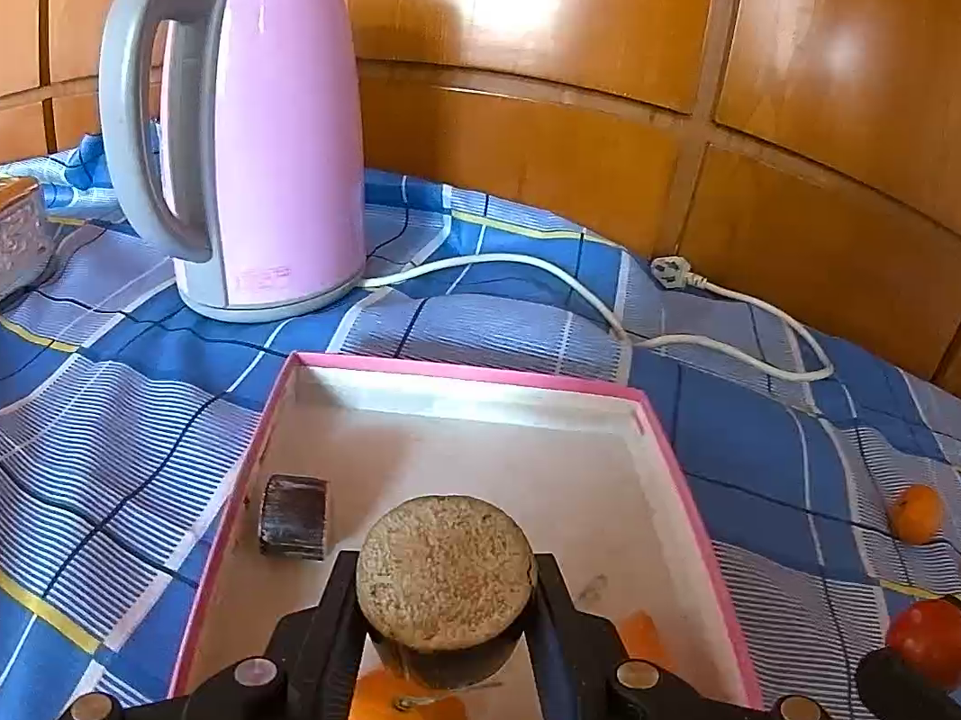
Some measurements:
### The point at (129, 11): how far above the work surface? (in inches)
8.1 inches

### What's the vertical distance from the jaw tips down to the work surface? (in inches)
3.0 inches

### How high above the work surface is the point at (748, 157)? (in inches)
6.0 inches

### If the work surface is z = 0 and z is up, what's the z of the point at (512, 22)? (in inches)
8.6 inches

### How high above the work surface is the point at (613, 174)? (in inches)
3.8 inches

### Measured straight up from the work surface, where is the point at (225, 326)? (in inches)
0.0 inches

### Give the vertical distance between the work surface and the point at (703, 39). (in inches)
9.7 inches

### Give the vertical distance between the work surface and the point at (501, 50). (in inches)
7.5 inches

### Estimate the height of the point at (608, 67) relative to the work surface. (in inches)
7.7 inches

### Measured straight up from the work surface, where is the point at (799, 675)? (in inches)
0.0 inches

